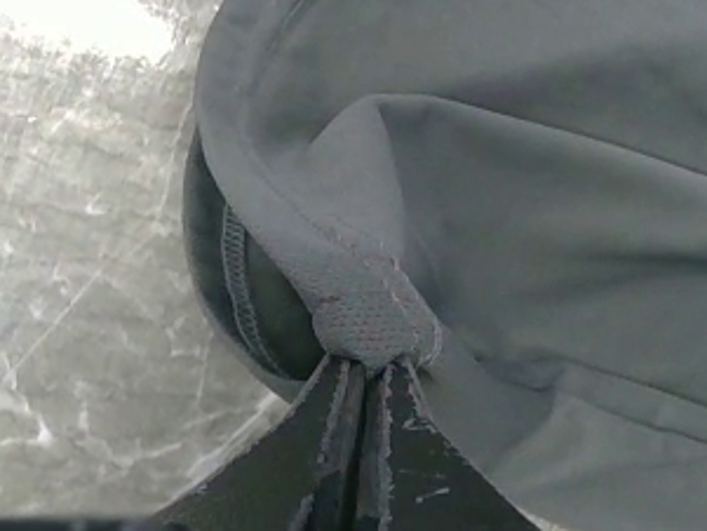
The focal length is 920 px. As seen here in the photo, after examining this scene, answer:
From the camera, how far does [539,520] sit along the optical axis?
12.98 inches

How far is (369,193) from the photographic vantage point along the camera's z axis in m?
0.293

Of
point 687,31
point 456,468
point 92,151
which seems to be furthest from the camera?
point 687,31

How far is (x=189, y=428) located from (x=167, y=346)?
1.06 inches

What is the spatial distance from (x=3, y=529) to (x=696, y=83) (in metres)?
0.323

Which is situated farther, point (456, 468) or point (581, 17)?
point (581, 17)

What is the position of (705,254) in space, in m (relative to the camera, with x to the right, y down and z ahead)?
(0.128, -0.004, 0.327)

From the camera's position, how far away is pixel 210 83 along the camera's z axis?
0.272m

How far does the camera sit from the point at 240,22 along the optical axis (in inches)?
11.02

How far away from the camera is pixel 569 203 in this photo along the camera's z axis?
12.27 inches

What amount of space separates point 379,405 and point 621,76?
9.14 inches

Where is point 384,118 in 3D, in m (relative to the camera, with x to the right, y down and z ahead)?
(0.010, -0.047, 0.297)

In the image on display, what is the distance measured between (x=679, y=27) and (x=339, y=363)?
234mm

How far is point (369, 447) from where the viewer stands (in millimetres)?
103

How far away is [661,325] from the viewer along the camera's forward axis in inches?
13.11

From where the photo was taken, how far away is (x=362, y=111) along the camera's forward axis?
294 mm

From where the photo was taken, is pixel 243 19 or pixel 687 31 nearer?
pixel 243 19

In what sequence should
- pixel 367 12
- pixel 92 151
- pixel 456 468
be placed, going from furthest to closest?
pixel 367 12 > pixel 92 151 > pixel 456 468

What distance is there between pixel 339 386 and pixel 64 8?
0.614 feet

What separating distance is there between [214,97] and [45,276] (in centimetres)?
7.2

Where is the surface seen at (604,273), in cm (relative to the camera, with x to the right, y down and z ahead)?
(8.9, 0.3, 32.2)

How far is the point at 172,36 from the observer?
27.5 centimetres
